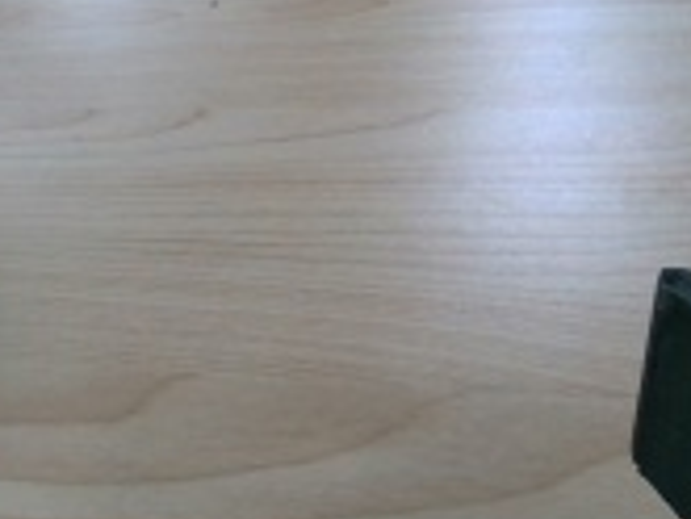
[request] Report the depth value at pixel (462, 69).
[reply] 0.264 metres
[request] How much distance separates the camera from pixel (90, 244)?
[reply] 0.216 metres
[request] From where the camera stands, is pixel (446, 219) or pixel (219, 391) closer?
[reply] pixel (219, 391)
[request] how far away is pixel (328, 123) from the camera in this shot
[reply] 0.247 metres
